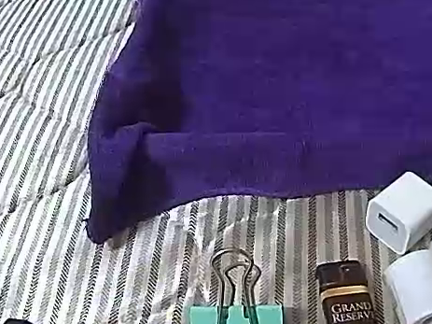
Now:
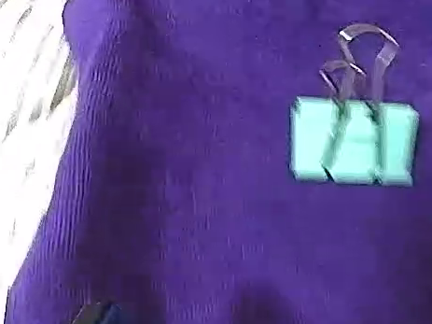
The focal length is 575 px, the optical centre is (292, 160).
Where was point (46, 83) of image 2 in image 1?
[122, 15]
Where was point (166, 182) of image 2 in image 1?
[186, 38]
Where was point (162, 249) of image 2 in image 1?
[184, 62]
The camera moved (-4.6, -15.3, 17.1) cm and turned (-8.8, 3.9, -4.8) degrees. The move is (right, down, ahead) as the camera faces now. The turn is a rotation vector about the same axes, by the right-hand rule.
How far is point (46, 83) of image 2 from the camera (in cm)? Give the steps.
Match in image 1: (122, 15)
Lens distortion: too large to triangulate
Depth by eye: about 21.8 cm
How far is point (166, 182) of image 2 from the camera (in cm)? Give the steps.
Match in image 1: (186, 38)
Lens distortion: small
Without the rotation = (186, 38) rotated by (8.8, -3.9, 4.8) degrees = (154, -72)
Disparity in y = -72 - 182 = -254 px
Pixels from centre = -72 - 160 = -232 px
Depth = (focal length * move down - pixels from centre * move ahead) / disparity = (575 * (-15.3) - (-232) * 17.1) / (-254) = (-8797.5 - (-3967.2)) / (-254) = -4830.3 / (-254) = 19.0 cm
